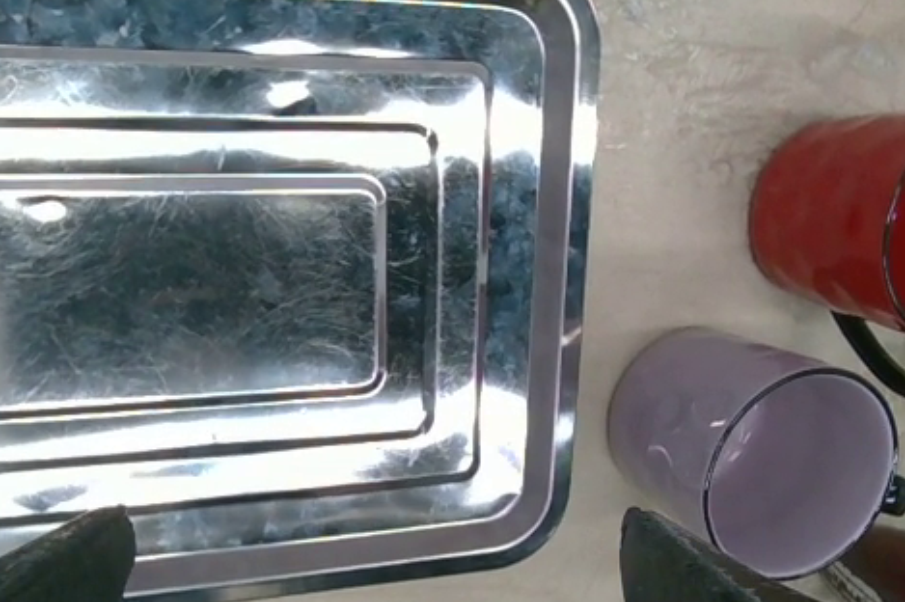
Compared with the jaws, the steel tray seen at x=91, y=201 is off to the left.
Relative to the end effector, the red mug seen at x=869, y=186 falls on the right.
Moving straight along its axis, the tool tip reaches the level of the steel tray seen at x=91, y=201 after 171mm.
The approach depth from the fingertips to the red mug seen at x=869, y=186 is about 179mm.
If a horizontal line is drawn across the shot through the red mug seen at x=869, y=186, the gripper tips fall below it.
